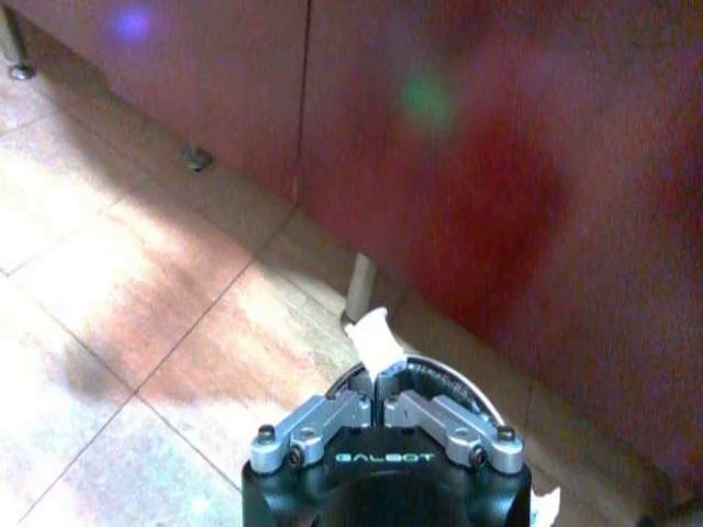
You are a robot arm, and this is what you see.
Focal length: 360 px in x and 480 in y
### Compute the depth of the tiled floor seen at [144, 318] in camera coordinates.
26.6 inches

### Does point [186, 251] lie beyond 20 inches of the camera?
yep

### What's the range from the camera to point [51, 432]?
21.8 inches

